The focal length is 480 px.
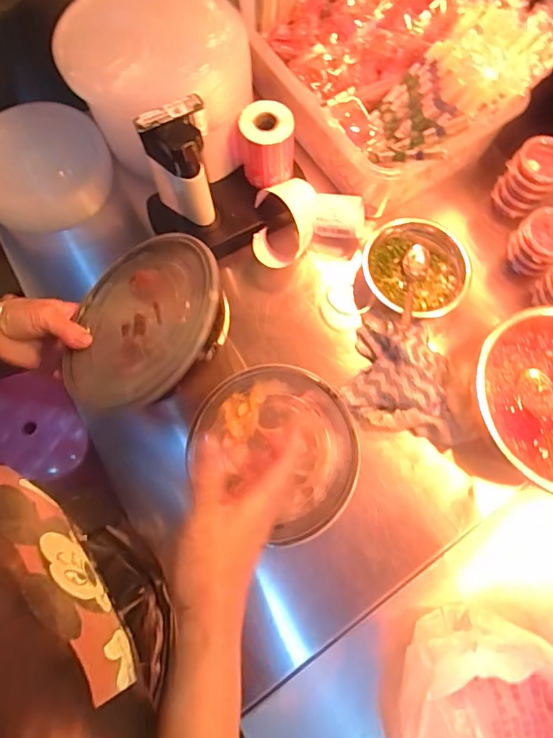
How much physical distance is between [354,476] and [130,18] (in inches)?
23.28

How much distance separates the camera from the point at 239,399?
52.0cm

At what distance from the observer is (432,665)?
45.1cm

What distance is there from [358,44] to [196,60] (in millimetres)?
212

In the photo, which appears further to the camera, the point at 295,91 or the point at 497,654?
the point at 295,91

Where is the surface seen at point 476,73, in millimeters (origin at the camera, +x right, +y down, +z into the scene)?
(217, -321, 457)

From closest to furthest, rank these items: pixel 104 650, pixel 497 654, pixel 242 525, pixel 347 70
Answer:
pixel 104 650 → pixel 242 525 → pixel 497 654 → pixel 347 70

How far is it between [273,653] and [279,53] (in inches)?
27.46

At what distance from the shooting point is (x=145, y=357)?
0.40m

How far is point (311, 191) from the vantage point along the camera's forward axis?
575mm

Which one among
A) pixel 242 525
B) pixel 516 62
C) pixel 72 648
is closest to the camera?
pixel 72 648

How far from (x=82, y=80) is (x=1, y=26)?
0.21 metres

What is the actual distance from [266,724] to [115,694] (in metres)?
0.98

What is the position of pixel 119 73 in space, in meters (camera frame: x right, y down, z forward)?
(-0.176, -0.335, 0.503)

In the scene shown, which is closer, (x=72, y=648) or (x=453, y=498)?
(x=72, y=648)

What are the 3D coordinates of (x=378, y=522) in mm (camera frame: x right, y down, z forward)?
(116, 164, 556)

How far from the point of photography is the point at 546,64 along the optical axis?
19.75 inches

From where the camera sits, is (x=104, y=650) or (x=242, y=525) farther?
(x=242, y=525)

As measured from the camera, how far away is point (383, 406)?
55.6 cm

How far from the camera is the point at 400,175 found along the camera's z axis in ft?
1.71

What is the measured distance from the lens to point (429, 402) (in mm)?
535

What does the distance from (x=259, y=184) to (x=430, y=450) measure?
0.39m

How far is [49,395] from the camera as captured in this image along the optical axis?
1125 millimetres
